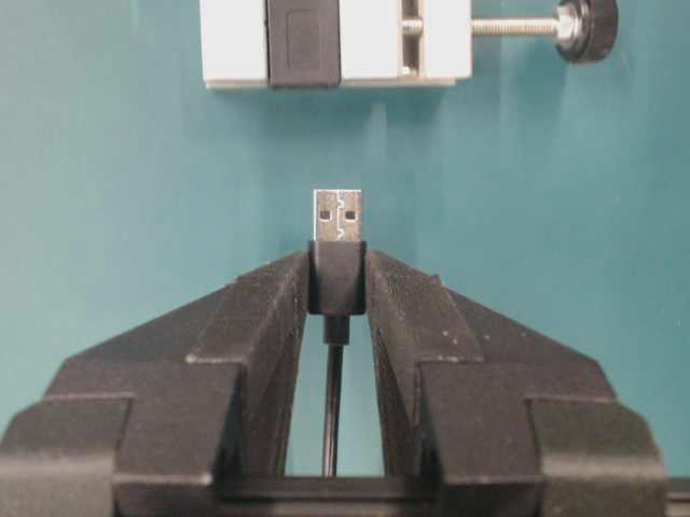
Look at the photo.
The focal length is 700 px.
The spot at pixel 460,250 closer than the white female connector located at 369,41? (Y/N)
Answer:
N.
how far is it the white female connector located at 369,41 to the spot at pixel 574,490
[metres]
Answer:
That's roughly 0.119 m.
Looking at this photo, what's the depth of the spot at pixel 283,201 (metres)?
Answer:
I'd say 0.190 m.
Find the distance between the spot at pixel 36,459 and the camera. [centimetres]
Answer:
It's about 6.7 cm away.
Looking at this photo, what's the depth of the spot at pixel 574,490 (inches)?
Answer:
It's 2.6 in away.
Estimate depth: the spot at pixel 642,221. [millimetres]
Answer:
It's about 204 mm away.
